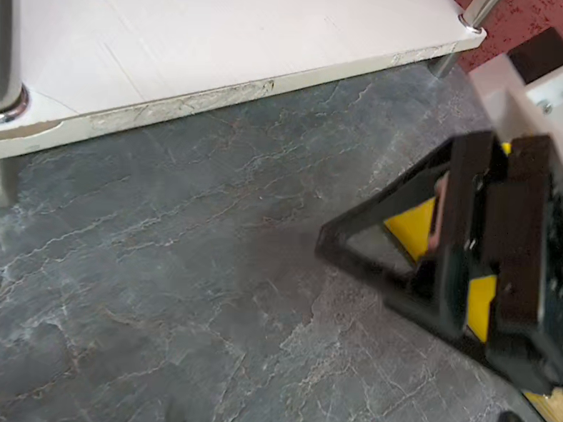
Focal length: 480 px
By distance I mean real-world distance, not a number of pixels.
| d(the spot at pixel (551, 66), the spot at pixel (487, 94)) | 3.0 centimeters. |
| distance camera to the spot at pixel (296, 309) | 29.4 centimeters. |
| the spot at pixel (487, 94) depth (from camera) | 21.4 centimeters. |
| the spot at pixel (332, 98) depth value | 43.1 centimeters. |
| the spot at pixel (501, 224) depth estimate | 15.0 centimeters. |
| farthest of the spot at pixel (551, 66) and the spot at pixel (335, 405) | The spot at pixel (335, 405). |
